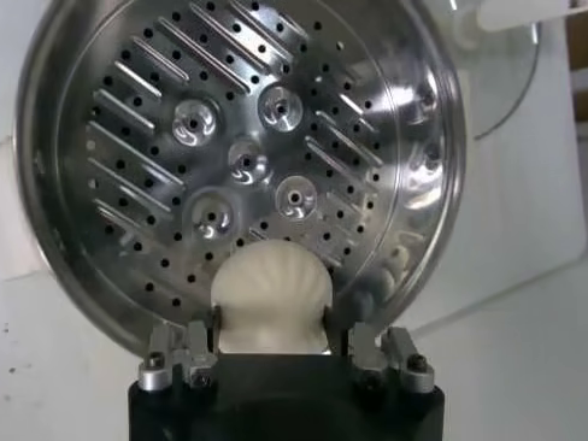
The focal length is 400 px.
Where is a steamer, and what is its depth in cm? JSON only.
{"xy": [82, 145], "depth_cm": 28.6}
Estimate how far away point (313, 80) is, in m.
0.327
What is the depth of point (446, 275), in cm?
58.0
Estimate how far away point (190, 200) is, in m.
0.313
